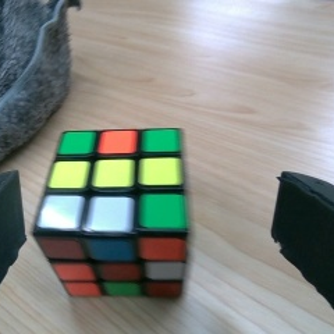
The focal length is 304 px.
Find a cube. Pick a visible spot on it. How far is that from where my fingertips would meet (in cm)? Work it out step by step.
Where the fingertips would meet: pixel (147, 184), depth ≈ 11.2 cm
Cube: pixel (114, 209), depth ≈ 11.0 cm
Ahead = object depth − fingertip depth = 11.0 − 11.2 = -0.2 cm
Right of the fingertips ≈ -1.2 cm
Down from the fingertips ≈ 0.9 cm
Straight-line distance = √(ahead² + right² + down²) = √((-0.2)² + (-1.2)² + 0.9²) = 1.5 cm
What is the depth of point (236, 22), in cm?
33.7
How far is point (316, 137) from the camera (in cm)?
20.3
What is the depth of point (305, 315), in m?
0.13
